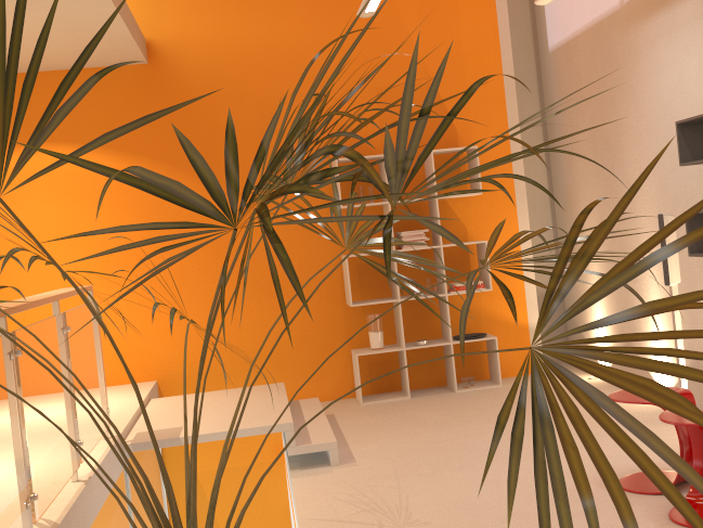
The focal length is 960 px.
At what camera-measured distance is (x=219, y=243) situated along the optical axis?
8049mm

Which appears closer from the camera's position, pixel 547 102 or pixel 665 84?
pixel 665 84

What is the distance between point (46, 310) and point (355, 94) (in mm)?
3097

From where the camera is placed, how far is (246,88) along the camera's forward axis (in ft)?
26.4

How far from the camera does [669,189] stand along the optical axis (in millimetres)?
6223

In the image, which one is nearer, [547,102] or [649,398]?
[649,398]

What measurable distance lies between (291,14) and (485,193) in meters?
2.24

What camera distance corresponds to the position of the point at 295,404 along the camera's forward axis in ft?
23.9

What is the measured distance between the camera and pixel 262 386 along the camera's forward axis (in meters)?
7.40

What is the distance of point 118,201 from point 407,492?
157 inches

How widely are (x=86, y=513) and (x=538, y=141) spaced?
18.6 ft

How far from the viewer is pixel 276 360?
8124mm

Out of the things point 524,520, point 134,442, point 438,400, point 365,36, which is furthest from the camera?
point 365,36

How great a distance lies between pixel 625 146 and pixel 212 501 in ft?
16.4

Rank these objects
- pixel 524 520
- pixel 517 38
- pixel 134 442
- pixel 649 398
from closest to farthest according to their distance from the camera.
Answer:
pixel 649 398, pixel 524 520, pixel 134 442, pixel 517 38

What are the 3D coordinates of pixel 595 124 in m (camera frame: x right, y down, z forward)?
(1.91, -1.10, 7.43)

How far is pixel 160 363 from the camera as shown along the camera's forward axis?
8.03m

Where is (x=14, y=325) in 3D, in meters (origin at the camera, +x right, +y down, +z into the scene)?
(-2.71, 0.49, 7.90)

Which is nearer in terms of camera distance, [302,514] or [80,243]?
[302,514]

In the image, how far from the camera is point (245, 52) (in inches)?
316

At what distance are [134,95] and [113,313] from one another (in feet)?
5.88

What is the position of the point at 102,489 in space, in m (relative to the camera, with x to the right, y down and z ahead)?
(-1.27, 1.15, 5.02)

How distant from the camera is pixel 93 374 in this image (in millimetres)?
5307
